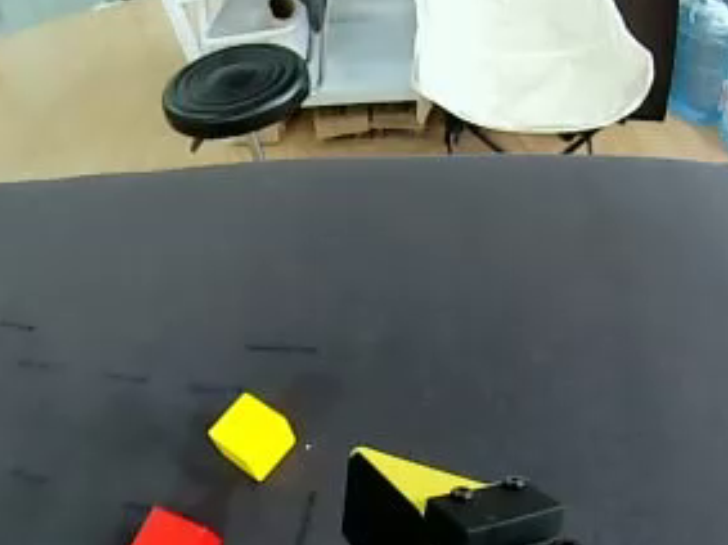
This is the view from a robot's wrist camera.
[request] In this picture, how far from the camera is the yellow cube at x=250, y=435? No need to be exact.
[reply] 26 centimetres
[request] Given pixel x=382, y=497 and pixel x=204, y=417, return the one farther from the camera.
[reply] pixel x=204, y=417
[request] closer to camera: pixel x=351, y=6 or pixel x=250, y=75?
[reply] pixel x=250, y=75
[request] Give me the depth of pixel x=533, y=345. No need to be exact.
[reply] 31 centimetres
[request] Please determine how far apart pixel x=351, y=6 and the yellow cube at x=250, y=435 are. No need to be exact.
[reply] 199 centimetres
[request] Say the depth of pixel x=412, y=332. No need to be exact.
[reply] 33 centimetres
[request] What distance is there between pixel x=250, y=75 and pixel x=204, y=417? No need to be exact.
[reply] 92 centimetres
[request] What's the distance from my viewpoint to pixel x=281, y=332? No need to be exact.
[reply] 34 centimetres
